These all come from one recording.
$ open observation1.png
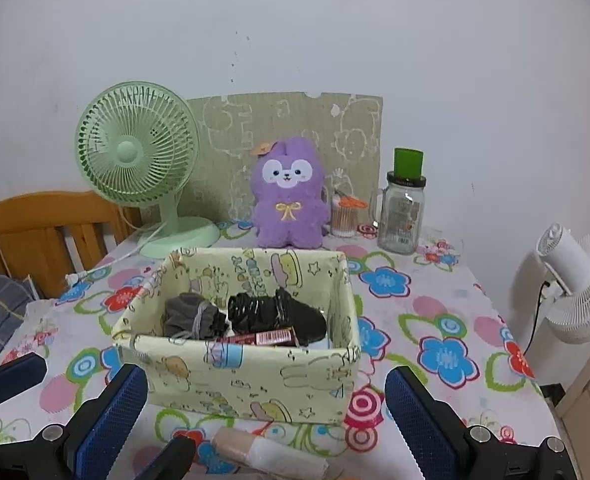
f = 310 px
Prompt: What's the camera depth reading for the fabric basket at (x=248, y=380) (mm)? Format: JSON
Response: {"estimate_mm": 209}

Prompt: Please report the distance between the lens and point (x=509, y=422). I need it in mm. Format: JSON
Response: {"estimate_mm": 216}

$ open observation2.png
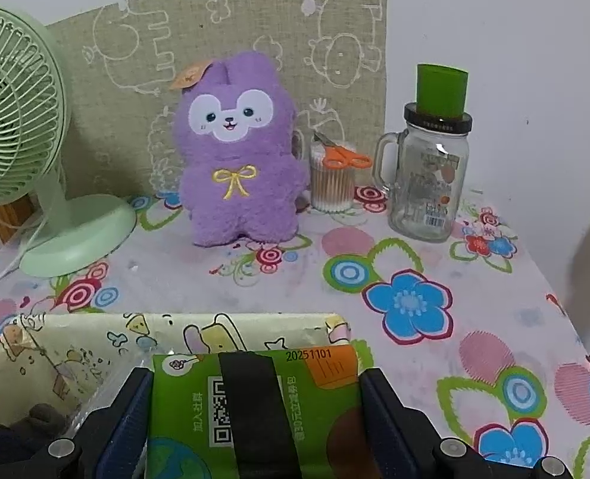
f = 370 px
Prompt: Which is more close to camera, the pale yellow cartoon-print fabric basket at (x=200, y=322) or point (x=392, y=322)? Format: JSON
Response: {"estimate": "pale yellow cartoon-print fabric basket at (x=200, y=322)"}

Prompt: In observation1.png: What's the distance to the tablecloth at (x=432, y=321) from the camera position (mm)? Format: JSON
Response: {"estimate_mm": 373}

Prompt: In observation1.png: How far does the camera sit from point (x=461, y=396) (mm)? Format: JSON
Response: {"estimate_mm": 258}

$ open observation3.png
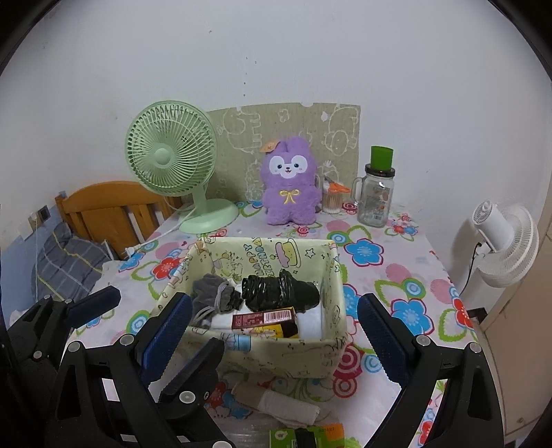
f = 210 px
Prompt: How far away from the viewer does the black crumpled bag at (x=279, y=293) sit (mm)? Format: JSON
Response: {"estimate_mm": 261}

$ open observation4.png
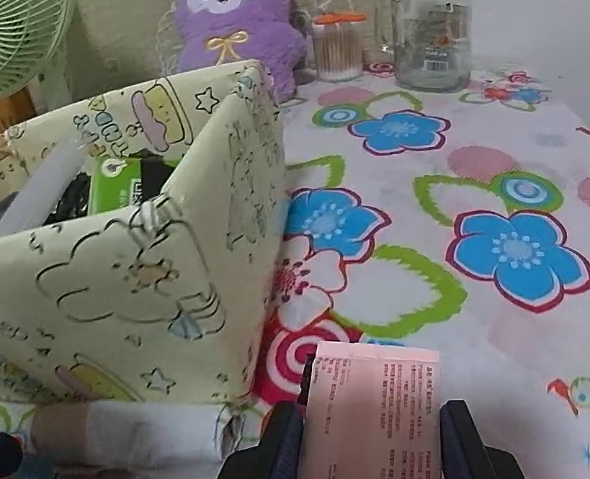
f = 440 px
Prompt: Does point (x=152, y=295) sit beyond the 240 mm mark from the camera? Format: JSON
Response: {"estimate": false}

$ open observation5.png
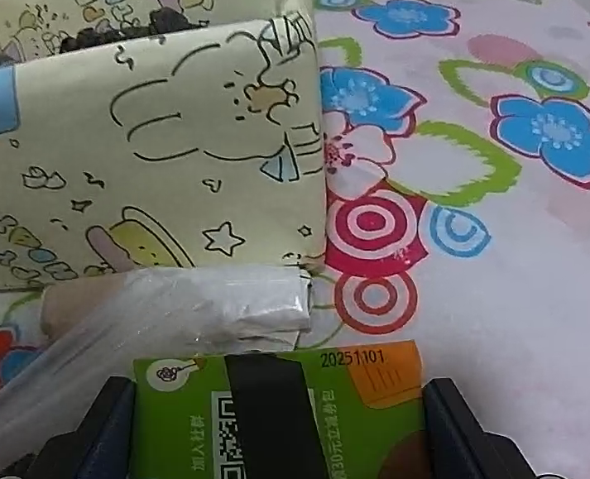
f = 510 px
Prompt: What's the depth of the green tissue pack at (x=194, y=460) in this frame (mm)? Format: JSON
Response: {"estimate_mm": 101}

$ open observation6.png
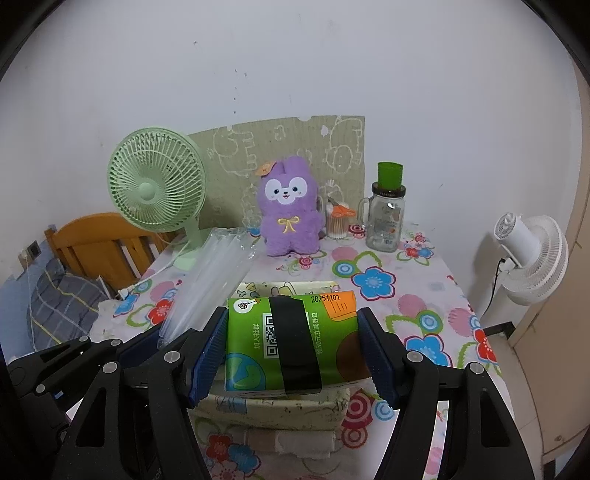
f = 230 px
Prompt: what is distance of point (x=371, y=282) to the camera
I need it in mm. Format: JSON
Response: {"estimate_mm": 401}

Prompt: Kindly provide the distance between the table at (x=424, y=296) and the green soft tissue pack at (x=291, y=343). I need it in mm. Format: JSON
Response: {"estimate_mm": 345}

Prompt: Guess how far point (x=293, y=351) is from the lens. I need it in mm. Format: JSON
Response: {"estimate_mm": 102}

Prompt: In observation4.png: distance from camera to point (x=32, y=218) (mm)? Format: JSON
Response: {"estimate_mm": 191}

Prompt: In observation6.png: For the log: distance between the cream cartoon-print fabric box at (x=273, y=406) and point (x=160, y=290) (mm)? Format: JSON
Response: {"estimate_mm": 397}

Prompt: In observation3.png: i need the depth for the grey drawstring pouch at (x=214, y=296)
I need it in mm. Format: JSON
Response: {"estimate_mm": 258}

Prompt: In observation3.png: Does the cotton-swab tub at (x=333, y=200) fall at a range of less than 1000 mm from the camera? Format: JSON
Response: {"estimate": true}

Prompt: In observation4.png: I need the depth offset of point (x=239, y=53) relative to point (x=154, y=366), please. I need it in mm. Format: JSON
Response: {"estimate_mm": 275}

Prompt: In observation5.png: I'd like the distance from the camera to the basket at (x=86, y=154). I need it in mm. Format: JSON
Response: {"estimate_mm": 142}

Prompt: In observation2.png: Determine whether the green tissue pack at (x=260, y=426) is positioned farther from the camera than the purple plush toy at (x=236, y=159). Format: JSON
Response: {"estimate": false}

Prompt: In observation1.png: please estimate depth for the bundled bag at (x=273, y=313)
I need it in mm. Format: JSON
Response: {"estimate_mm": 298}

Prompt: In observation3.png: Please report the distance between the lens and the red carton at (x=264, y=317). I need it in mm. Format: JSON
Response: {"estimate_mm": 227}

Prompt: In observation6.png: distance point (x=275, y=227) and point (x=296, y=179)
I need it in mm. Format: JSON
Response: {"estimate_mm": 115}

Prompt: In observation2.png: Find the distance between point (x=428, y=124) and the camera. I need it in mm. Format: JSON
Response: {"estimate_mm": 329}

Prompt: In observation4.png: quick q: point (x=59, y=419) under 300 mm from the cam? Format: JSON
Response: {"estimate": true}

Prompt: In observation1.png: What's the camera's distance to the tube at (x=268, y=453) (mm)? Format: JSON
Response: {"estimate_mm": 198}

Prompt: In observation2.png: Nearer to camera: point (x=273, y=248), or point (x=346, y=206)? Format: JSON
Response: {"estimate": "point (x=273, y=248)"}

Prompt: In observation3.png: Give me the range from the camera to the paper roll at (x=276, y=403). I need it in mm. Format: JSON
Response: {"estimate_mm": 175}

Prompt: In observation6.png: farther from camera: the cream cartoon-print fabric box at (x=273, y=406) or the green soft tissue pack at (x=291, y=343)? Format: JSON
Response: {"estimate": "cream cartoon-print fabric box"}

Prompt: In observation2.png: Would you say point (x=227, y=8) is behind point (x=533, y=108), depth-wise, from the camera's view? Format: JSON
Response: {"estimate": false}

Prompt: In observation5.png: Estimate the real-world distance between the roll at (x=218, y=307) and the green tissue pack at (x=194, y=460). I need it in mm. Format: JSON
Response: {"estimate_mm": 71}

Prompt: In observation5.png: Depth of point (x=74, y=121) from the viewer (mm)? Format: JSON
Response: {"estimate_mm": 133}

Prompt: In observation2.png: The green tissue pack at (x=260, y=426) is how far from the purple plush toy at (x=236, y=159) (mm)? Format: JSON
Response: {"estimate_mm": 303}

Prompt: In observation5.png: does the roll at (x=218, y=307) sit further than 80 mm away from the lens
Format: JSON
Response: {"estimate": true}

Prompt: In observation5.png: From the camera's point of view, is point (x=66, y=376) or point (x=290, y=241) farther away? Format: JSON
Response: {"estimate": "point (x=290, y=241)"}

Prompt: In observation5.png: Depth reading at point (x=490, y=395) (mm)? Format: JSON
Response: {"estimate_mm": 149}

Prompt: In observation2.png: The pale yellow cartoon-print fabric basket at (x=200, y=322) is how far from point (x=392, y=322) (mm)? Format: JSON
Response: {"estimate_mm": 183}

